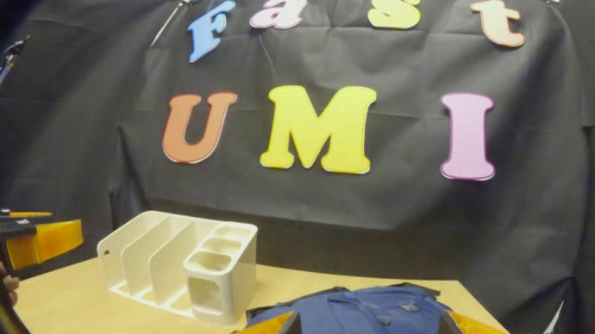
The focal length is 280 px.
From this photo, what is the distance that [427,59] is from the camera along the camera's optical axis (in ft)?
2.651

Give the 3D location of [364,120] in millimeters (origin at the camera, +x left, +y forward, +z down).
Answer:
(-194, 830, -164)

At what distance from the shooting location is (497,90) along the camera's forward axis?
2.217ft

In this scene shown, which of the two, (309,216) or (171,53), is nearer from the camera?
(309,216)

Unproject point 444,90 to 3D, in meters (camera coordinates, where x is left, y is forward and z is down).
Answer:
(-0.430, 0.765, -0.285)

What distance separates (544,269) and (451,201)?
1.275 ft

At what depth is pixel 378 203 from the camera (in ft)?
2.518

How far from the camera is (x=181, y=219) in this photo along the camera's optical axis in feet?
2.284

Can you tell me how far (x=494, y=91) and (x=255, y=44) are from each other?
2.809ft

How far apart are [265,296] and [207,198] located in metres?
0.453

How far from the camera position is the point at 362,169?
80.6 cm

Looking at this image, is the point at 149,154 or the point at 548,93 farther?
the point at 149,154

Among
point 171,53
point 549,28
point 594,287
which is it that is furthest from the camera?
point 171,53

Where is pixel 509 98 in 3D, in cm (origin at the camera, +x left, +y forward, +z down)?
(-60.1, 65.5, -26.6)

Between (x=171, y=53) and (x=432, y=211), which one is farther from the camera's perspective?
(x=171, y=53)

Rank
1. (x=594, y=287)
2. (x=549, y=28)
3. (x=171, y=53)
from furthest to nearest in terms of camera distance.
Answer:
(x=171, y=53) → (x=549, y=28) → (x=594, y=287)

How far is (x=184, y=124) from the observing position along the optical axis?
101.9 centimetres

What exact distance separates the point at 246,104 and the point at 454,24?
0.796 meters

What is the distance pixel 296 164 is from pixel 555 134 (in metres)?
0.811

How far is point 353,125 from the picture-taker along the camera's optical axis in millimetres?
838

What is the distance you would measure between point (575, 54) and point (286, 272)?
1.294 metres

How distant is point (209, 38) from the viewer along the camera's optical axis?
3.370 feet

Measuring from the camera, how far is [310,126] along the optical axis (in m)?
0.880
